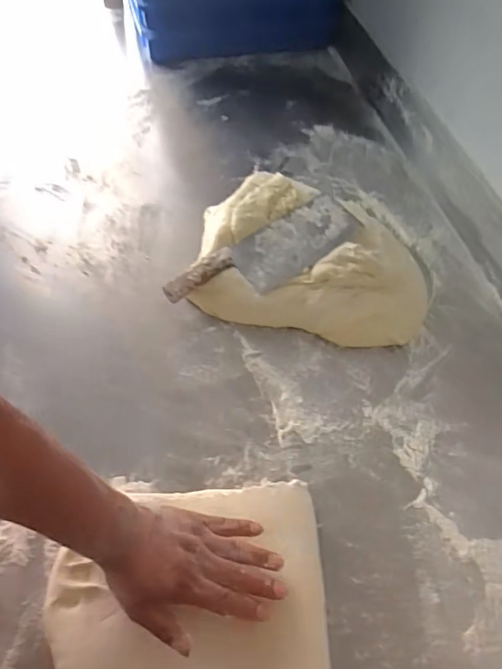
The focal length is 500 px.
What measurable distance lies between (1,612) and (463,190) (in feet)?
2.982

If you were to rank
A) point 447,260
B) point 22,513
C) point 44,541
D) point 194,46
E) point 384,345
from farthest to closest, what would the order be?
point 194,46, point 447,260, point 384,345, point 44,541, point 22,513

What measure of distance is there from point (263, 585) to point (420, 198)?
2.483ft

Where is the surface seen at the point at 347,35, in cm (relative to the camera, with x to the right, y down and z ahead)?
(22.8, -69.1, 119.2)

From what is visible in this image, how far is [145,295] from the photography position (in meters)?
0.769

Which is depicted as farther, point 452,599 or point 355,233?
point 355,233

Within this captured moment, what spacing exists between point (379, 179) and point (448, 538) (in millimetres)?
711

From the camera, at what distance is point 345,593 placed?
0.531 meters

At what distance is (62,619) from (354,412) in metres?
0.413

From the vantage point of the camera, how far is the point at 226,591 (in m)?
0.461

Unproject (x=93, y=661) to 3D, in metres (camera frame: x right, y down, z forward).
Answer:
(-0.146, 0.306, 0.457)

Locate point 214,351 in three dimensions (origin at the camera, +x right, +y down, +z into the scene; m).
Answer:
(-0.051, 0.026, 0.714)

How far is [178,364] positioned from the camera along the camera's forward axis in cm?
69.9

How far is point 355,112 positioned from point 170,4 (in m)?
0.434

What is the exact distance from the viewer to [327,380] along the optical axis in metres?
0.697

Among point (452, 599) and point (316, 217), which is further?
point (316, 217)

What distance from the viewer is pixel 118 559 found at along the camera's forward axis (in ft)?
1.508

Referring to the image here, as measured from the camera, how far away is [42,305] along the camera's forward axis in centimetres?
77.8

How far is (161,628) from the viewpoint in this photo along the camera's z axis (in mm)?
444

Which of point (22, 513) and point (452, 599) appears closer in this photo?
point (22, 513)

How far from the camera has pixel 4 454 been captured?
398mm

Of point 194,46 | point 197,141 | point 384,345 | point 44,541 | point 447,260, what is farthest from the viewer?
point 194,46

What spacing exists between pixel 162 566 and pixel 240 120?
0.892 metres
